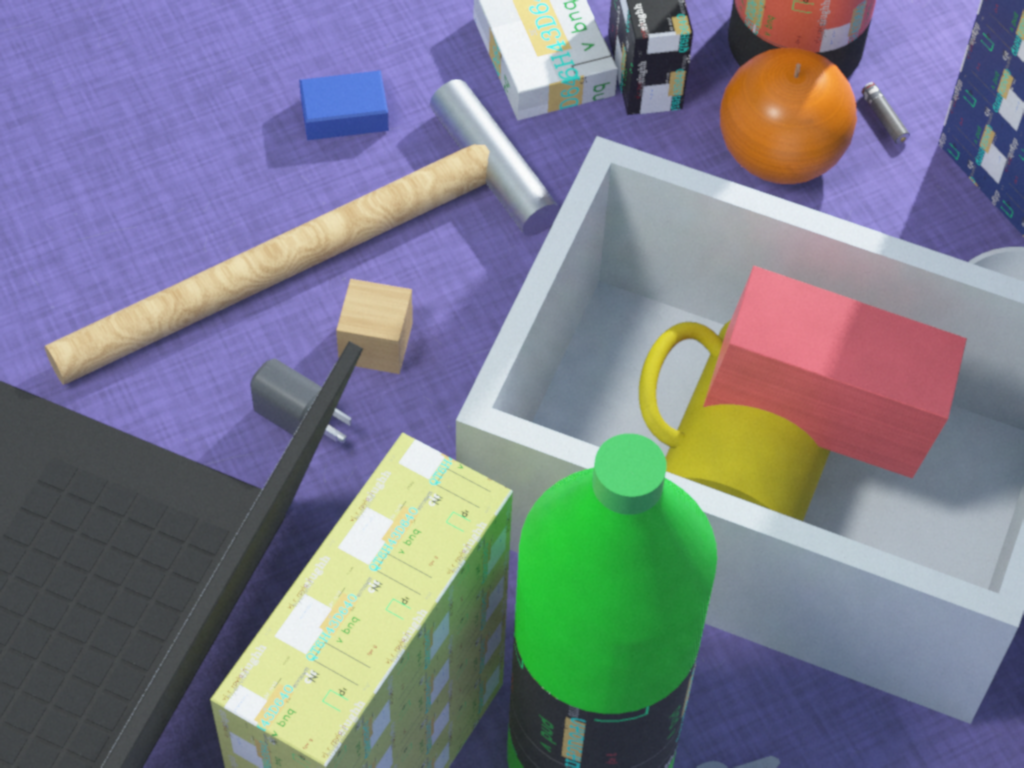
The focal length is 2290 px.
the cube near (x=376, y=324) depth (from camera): 1.31 metres
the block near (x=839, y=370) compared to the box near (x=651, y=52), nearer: the block
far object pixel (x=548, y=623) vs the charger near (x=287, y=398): the charger near (x=287, y=398)
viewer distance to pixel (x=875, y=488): 1.30 metres
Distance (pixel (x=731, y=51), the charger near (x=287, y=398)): 0.39 metres
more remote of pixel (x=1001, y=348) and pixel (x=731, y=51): pixel (x=731, y=51)
